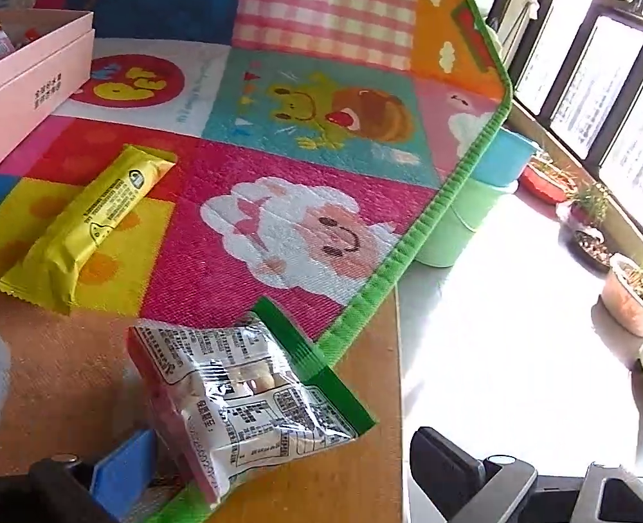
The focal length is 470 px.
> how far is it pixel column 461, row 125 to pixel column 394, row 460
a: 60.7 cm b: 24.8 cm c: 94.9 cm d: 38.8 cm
d
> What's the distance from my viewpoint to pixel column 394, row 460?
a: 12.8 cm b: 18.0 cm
b
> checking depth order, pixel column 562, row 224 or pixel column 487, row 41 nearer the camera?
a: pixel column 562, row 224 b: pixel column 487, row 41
b
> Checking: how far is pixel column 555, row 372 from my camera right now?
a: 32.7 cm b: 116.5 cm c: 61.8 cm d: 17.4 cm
b
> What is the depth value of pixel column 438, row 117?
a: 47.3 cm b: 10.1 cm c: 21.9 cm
a
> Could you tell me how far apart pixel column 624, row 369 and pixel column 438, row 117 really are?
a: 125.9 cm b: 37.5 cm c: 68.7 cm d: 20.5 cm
a
